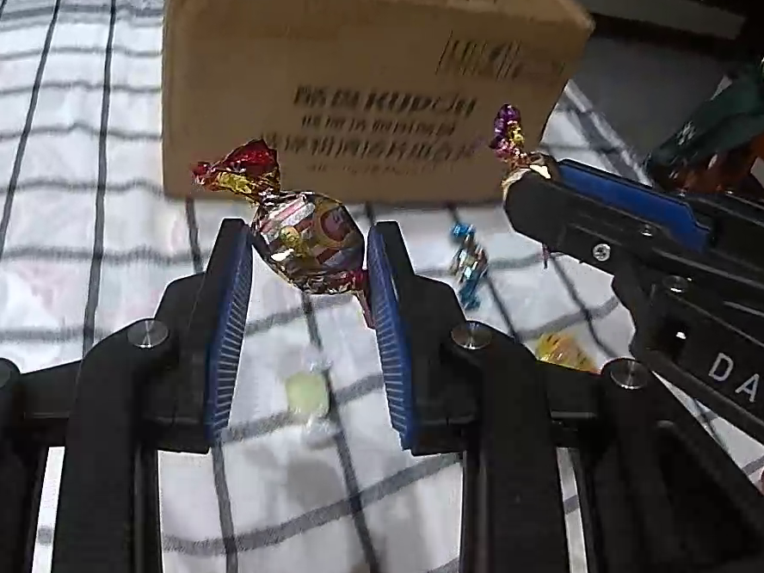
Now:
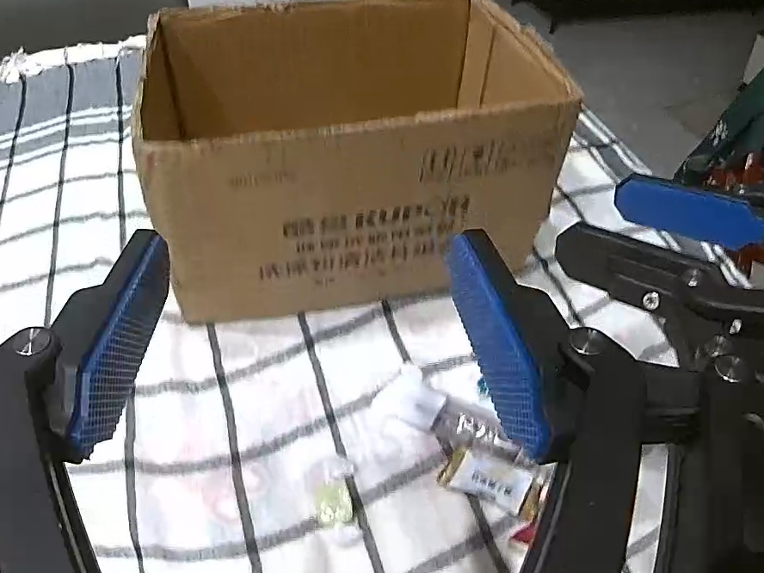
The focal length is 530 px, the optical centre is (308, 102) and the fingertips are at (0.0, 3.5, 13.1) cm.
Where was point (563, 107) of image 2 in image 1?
[576, 31]
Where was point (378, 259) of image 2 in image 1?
[376, 152]
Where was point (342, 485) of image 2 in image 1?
[319, 378]
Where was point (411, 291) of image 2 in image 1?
[395, 198]
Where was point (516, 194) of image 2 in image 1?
[519, 108]
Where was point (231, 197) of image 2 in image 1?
[254, 46]
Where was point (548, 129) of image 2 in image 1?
[558, 50]
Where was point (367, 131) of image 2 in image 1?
[404, 1]
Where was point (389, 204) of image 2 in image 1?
[402, 89]
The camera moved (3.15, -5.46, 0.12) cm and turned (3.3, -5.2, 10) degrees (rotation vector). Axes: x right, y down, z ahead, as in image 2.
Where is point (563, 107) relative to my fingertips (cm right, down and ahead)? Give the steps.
Match in image 1: (576, 31)
Lens distortion: too large to triangulate
Depth by eye ≈ 25.0 cm
Right of the camera ≈ 13.2 cm
Down from the camera ≈ 0.2 cm
From the fingertips = (right, down, depth) - fingertips = (13.2, 0.2, 25.0) - (0.0, 3.5, 13.1) = (13.2, -3.3, 11.9) cm
If I closed now, would that point be between the fingertips? no
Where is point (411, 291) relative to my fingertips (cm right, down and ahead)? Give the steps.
Match in image 1: (395, 198)
Lens distortion: too large to triangulate
Depth by eye ≈ 32.0 cm
Right of the camera ≈ 6.6 cm
Down from the camera ≈ 12.1 cm
From the fingertips = (right, down, depth) - fingertips = (6.6, 12.1, 32.0) - (0.0, 3.5, 13.1) = (6.6, 8.6, 18.9) cm
If I closed now, would that point be between the fingertips? no
